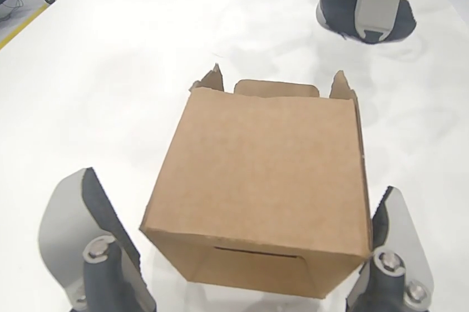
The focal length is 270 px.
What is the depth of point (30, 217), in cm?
18.7
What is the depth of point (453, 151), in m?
0.207
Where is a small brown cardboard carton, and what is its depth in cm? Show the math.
Position in the image: (261, 199)
Edges: (159, 175), (366, 187)
Size in the image = √((366 − 159)² + (187 − 175)²) = 207 px
Actual size ≈ 7.9 cm
Distance = focal length × actual size ÷ size in the image = 270 × 7.9 ÷ 207 = 10.3 cm
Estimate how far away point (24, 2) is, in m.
2.038
